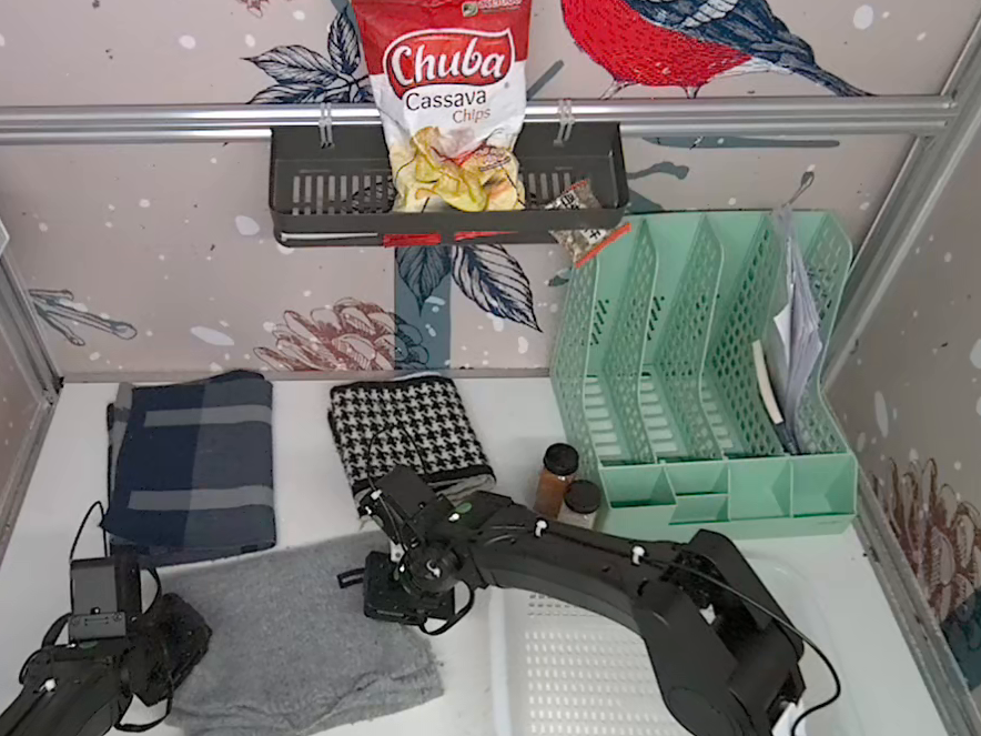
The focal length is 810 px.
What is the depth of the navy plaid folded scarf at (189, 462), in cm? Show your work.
Edges: (105, 462), (273, 462)
Physical span ~ 23.2 cm
Span in pixels = 273 - 105 = 168 px
Distance from the camera = focal length * physical span / span in pixels = 810 * 23.2 / 168 = 111.9 cm
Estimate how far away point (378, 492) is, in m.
0.792
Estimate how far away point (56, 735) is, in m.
0.536
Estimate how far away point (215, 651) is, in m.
0.910
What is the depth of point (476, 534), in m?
0.694
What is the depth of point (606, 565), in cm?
60.1
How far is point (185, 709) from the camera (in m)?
0.841
